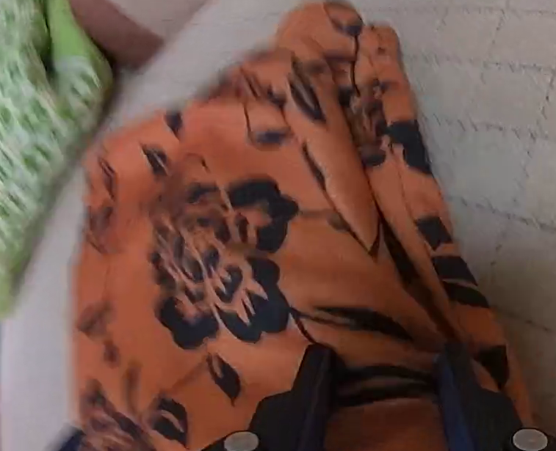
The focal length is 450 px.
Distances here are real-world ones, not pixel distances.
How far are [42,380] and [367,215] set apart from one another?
19.95 inches

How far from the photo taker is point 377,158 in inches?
6.09

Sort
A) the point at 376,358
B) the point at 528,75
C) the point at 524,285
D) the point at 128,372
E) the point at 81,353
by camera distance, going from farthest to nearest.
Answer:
the point at 81,353 → the point at 128,372 → the point at 528,75 → the point at 524,285 → the point at 376,358

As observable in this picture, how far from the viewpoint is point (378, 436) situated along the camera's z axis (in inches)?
4.30

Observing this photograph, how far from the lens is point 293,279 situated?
13.5 centimetres

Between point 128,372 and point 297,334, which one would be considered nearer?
point 297,334

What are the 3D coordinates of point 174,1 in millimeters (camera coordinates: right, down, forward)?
(-144, -279, 516)

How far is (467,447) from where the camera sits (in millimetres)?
74

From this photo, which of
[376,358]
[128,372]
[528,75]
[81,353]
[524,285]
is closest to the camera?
[376,358]

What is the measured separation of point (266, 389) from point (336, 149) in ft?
0.27

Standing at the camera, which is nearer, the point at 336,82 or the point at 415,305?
the point at 415,305

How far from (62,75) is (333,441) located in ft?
1.92

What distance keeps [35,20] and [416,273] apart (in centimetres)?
68.9

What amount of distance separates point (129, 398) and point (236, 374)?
7.4cm

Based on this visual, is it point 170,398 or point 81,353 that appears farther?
point 81,353

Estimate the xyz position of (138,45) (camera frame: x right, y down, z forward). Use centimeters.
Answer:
(-20.2, -24.2, 56.9)

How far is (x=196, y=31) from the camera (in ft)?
1.50

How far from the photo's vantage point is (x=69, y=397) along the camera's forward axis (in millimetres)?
396

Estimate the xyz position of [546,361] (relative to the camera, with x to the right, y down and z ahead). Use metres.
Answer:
(0.085, 0.045, 0.124)

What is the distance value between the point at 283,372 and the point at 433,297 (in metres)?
0.05

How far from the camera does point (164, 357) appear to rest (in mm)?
170

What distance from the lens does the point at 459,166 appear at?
0.17 metres

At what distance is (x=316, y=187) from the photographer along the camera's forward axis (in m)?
0.15
